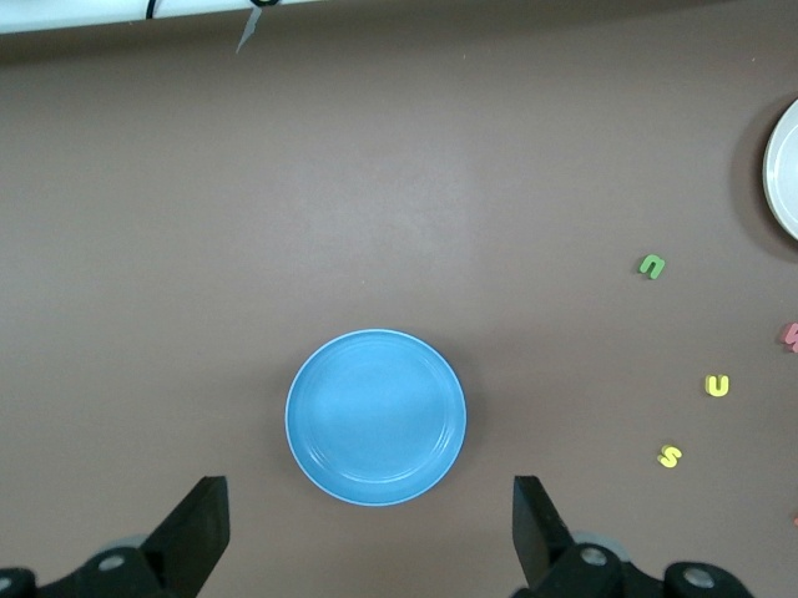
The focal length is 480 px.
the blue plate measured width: 197 mm
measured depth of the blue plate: 545 mm
